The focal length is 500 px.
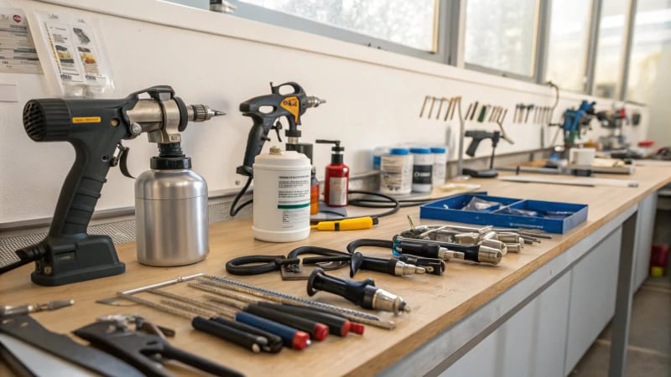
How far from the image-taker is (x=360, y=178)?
1560mm

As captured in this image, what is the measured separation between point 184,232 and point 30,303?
0.22 m

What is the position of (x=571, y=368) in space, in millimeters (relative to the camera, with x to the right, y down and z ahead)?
(870, 663, 1843)

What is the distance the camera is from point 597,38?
13.3 feet

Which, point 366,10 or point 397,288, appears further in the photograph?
point 366,10

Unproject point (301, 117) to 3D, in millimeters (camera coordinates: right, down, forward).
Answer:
(-88, -184, 1296)

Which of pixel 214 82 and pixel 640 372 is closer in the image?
pixel 214 82

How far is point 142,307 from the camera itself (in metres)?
0.59

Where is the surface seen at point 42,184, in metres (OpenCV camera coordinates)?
(-0.48, -0.01, 0.82)

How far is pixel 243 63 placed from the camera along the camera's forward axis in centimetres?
113

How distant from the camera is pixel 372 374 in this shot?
479mm

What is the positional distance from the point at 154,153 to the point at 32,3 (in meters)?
0.32

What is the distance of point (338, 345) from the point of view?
500 millimetres

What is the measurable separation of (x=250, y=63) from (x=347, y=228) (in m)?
0.44

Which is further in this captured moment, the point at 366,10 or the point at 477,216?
the point at 366,10

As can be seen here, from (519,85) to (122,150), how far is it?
2.33 metres

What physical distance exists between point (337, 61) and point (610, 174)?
4.76ft

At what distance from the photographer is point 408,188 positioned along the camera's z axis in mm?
1531

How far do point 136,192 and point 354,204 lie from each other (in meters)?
0.71

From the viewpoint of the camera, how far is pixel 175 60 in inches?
39.0

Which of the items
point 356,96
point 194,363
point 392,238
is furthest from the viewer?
point 356,96

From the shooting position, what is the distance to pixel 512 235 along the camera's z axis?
905 millimetres

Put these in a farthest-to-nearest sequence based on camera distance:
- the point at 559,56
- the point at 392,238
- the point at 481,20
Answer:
the point at 559,56
the point at 481,20
the point at 392,238
